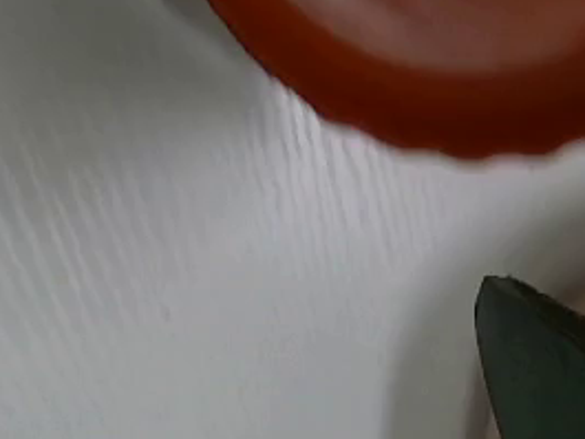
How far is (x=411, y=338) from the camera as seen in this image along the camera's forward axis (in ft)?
0.719

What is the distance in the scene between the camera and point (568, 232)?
22.3 centimetres

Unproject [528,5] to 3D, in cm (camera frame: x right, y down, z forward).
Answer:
(4.9, -4.5, 18.1)

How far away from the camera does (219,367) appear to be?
0.650 ft

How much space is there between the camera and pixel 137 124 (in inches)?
6.33

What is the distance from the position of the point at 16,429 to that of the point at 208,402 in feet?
0.144

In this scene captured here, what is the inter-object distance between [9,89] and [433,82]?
0.084 metres

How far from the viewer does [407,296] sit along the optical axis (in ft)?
0.693

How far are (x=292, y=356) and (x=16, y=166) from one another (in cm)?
8.3

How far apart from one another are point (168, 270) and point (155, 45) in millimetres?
49

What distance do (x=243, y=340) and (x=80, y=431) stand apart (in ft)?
0.136

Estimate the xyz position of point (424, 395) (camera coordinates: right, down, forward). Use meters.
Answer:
(0.035, 0.047, 0.232)

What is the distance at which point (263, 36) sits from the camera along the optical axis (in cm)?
15.5

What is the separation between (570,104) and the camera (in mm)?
192

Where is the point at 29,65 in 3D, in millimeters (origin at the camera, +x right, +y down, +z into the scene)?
(-46, -27, 147)

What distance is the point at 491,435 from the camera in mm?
243

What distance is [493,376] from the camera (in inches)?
5.62
